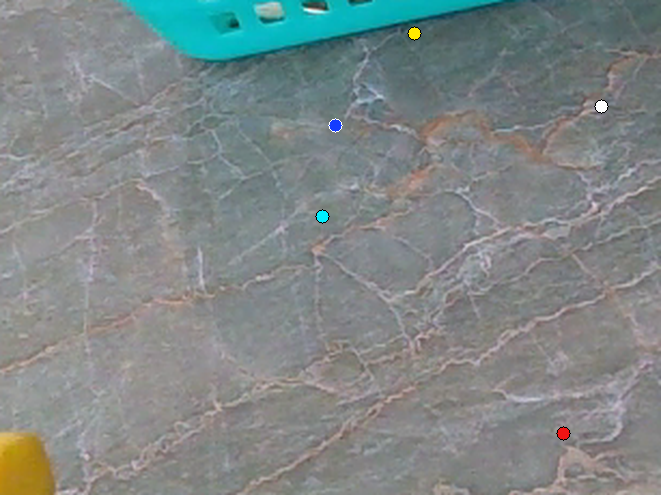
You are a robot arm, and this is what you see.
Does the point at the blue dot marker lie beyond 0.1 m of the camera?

yes

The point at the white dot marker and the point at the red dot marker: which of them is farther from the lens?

the point at the white dot marker

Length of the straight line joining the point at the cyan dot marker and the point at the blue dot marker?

approximately 0.025 m

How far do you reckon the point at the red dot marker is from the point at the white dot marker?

approximately 0.077 m

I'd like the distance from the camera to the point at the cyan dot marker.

approximately 0.189 m

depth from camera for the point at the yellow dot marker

approximately 0.211 m

